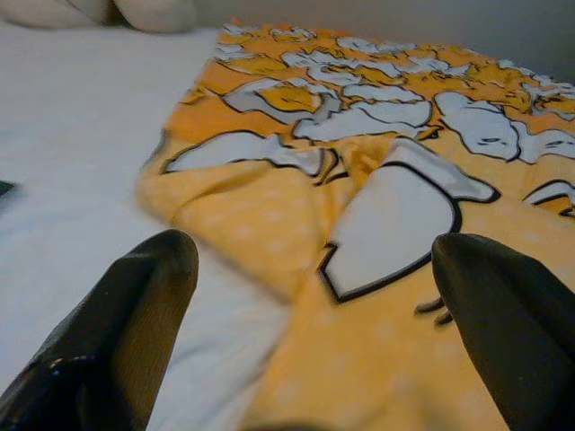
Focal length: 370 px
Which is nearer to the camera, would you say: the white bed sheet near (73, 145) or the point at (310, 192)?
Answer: point at (310, 192)
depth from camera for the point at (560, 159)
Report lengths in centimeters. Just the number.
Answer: 43
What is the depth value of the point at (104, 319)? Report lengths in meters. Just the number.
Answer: 0.06
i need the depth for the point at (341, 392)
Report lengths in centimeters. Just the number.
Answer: 17
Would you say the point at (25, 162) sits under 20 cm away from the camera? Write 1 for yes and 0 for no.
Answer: 0
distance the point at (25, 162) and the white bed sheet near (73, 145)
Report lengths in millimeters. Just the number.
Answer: 53
